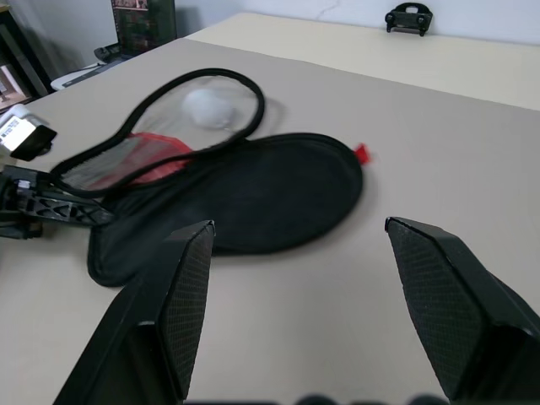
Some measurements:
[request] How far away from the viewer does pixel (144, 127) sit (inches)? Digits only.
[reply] 18.0
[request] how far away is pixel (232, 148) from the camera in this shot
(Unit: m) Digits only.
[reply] 0.389
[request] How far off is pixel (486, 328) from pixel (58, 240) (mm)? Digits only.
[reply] 363
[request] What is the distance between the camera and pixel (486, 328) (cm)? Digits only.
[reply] 5.9
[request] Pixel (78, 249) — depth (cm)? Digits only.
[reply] 31.5
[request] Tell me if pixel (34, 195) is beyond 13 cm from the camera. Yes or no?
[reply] yes
